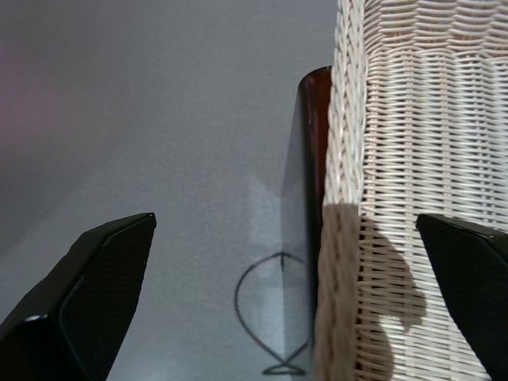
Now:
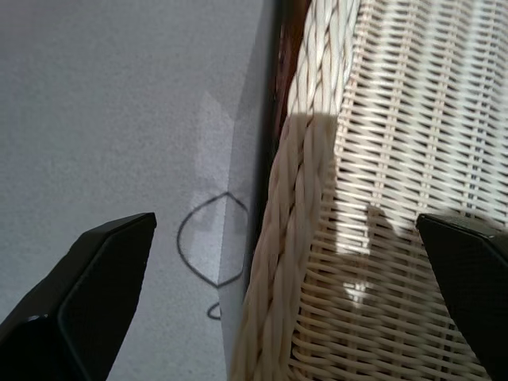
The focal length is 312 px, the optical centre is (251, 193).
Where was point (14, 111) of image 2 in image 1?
[98, 215]
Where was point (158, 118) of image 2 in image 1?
[213, 205]
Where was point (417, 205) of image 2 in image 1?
hidden
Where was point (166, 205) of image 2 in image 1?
[228, 282]
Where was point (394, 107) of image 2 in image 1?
[408, 189]
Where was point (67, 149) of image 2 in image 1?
hidden
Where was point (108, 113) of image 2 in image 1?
[171, 206]
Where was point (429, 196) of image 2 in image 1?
hidden
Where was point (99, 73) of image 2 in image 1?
[162, 174]
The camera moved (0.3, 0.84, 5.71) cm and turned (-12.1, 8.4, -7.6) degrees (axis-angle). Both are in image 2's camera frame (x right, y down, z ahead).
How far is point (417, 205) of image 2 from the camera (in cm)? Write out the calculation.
Match in image 1: hidden, so can't triangulate
Depth by eye ≈ 15.5 cm
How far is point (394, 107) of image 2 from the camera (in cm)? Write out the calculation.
Match in image 1: (408, 189)
Lens distortion: small
Corrected for the turn = (408, 189) rotated by (12.1, -8.4, 7.6) degrees = (360, 142)
Parallax in y = 142 − 107 = 35 px
Pixels from centre = 142 − 193 = -51 px
Depth = (focal length × move down − pixels from centre × move ahead) ÷ parallax = (312 × 0.84 − (-51) × 5.71) ÷ 35 = (262.08 − (-291.21)) ÷ 35 = 553.29 ÷ 35 = 15.8 cm
